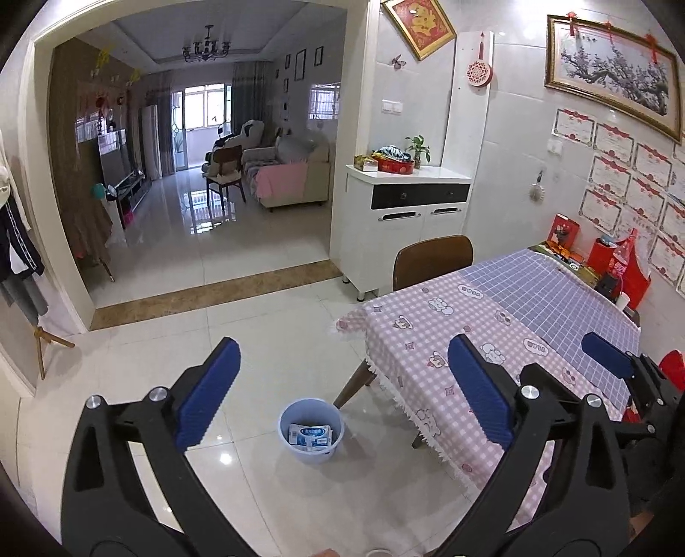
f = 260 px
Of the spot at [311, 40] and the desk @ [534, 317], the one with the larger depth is the spot at [311, 40].
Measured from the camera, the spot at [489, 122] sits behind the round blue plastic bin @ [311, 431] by 0.55 m.
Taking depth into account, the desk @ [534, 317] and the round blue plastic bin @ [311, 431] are 0.96 m apart.
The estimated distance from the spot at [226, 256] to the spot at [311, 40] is 3.35 m.
